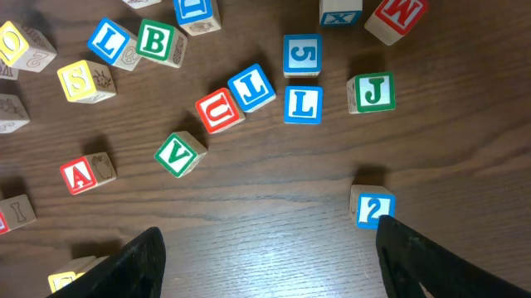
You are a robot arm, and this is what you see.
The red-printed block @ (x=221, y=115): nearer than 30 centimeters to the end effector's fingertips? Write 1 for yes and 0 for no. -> 1
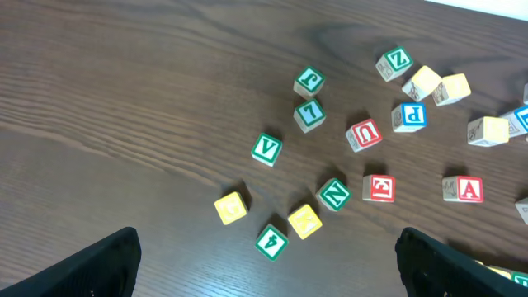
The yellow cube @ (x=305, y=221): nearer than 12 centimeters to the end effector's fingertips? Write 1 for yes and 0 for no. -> 0
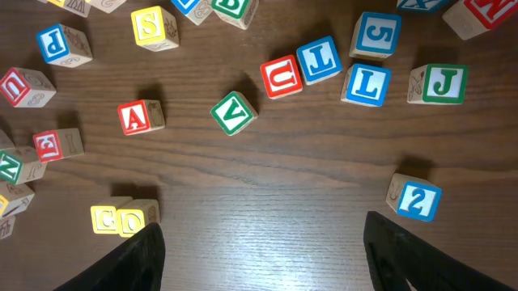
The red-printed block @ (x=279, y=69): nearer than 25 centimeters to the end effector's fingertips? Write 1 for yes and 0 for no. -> 1
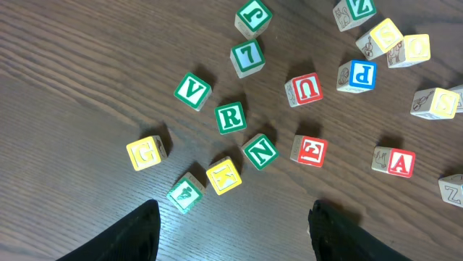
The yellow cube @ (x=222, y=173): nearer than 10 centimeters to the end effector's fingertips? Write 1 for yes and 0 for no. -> 0
